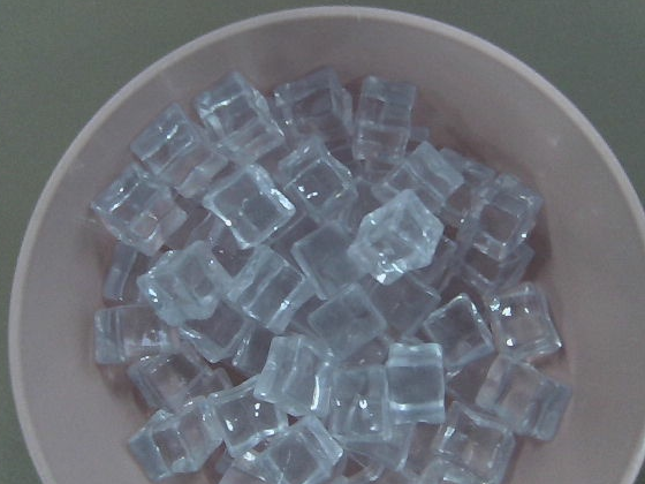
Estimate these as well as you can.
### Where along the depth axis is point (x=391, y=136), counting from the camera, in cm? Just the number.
20.2

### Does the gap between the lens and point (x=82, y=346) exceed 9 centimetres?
Yes.

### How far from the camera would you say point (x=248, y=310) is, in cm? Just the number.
19.6

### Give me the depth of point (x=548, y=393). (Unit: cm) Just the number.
19.7

